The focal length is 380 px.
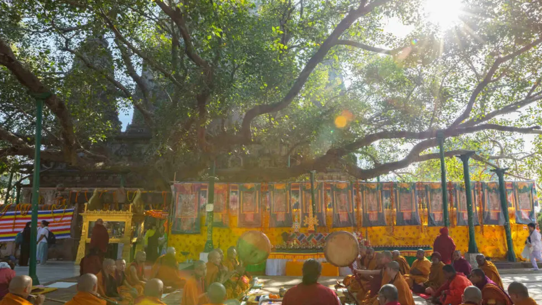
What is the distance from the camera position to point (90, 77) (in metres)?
13.9

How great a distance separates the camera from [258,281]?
423 inches

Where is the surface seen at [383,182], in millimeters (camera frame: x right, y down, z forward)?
(4358, 1163, 14444)

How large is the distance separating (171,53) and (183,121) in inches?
128

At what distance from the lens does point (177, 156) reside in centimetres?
1505

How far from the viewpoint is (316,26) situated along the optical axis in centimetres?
1445

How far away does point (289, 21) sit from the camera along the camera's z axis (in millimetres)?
13803

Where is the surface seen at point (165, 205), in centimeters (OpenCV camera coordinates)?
(-407, 205, 1534)

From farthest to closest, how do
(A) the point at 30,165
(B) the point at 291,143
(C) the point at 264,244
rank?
(A) the point at 30,165, (B) the point at 291,143, (C) the point at 264,244

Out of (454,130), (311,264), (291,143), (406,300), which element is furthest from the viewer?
(291,143)

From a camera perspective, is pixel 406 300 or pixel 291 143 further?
pixel 291 143

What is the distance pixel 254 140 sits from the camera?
14.9 meters

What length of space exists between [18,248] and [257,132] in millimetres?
10704

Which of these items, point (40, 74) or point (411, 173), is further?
point (411, 173)

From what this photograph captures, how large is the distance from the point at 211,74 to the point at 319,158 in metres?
5.45

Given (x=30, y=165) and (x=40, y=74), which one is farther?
(x=30, y=165)

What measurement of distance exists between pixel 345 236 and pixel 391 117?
32.6 feet

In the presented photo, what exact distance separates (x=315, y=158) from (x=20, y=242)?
37.0 ft

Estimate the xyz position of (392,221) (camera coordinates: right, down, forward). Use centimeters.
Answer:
(462, 263, 1415)

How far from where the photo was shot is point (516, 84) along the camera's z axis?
12.4 metres

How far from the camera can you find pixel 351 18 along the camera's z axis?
11159 mm

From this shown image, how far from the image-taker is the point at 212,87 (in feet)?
38.8

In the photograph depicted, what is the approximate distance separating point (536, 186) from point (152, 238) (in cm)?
1498
